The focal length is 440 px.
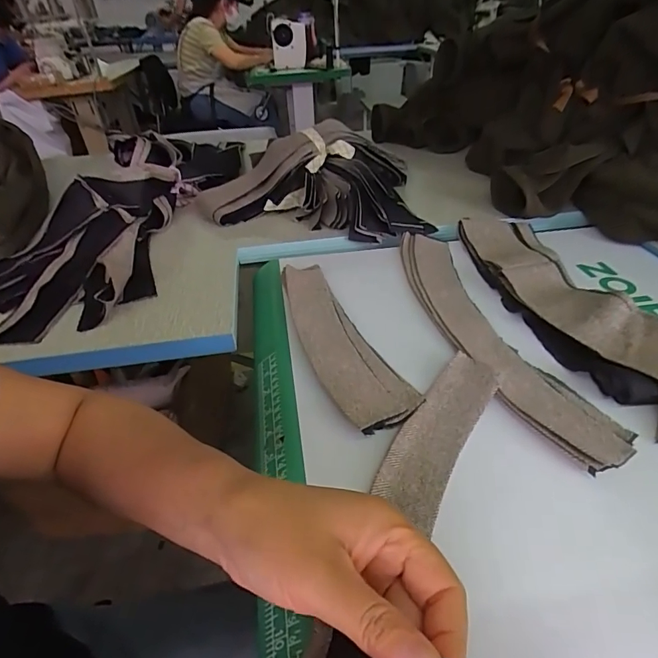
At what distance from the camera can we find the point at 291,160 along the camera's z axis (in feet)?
2.28

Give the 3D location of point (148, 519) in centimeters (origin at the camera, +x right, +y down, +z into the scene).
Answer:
(-11.3, 12.0, 28.0)

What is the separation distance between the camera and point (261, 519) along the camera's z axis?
0.21m

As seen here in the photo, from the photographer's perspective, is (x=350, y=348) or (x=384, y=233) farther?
(x=384, y=233)

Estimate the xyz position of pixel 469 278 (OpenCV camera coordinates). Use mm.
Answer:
(180, -66, 568)

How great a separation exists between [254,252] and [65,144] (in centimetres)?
224.7

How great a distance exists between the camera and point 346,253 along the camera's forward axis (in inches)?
24.80

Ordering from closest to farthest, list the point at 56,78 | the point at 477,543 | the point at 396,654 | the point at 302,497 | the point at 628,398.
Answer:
the point at 396,654 → the point at 302,497 → the point at 477,543 → the point at 628,398 → the point at 56,78

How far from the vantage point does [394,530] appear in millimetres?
204

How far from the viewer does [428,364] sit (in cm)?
44.2

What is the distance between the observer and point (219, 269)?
0.60m

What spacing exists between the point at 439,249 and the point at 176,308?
35.9 centimetres

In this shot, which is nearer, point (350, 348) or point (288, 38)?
point (350, 348)

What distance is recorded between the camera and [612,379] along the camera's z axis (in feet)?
1.27

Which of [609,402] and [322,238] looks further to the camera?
[322,238]

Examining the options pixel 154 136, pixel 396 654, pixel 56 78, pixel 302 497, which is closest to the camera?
pixel 396 654

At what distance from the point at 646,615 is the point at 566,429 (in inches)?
5.04

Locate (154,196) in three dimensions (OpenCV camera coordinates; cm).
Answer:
(-28.2, -21.5, 71.1)

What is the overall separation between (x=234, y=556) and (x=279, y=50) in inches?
98.89

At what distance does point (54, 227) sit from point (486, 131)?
74.1cm

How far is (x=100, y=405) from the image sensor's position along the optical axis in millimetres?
349

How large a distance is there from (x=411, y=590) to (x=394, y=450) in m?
0.16

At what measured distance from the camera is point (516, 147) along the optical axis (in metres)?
0.75
